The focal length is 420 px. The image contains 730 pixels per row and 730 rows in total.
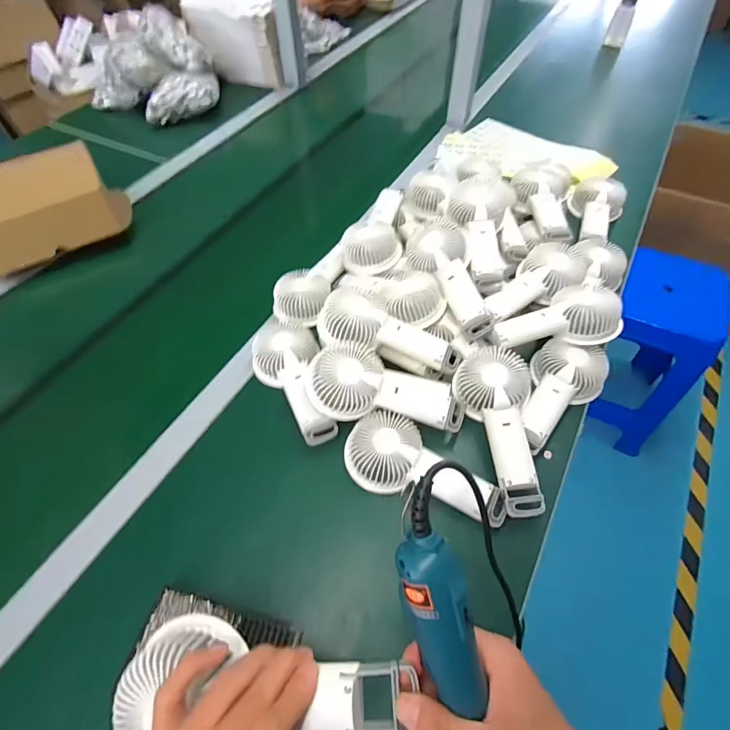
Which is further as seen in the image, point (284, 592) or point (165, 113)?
point (165, 113)

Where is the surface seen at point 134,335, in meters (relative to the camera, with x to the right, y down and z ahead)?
(-0.405, -0.052, 0.731)

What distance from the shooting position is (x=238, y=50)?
974mm

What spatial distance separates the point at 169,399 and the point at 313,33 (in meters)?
1.071

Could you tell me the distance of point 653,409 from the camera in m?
1.068

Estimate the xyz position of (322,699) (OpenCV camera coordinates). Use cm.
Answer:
(-2.7, 20.8, 25.9)

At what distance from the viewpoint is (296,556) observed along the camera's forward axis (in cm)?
56.6

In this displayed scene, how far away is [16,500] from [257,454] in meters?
0.361

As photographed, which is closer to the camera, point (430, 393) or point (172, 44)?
point (430, 393)

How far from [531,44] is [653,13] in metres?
1.147

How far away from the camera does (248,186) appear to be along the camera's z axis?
1.001m

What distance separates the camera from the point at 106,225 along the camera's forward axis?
688mm

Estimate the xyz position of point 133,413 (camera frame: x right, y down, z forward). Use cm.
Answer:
(-41.0, 8.6, 73.8)

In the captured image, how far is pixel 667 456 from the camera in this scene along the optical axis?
1.187 meters

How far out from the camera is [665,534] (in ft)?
3.738

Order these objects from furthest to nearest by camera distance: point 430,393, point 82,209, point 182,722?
point 82,209 → point 430,393 → point 182,722

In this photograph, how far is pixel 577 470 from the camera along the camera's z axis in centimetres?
135.4

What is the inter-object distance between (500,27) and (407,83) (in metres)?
0.377

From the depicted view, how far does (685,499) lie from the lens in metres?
1.128

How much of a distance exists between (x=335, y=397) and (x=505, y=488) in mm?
203

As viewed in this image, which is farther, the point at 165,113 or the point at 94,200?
the point at 165,113

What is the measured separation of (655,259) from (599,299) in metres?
0.627

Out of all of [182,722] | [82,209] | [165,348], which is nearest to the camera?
[182,722]
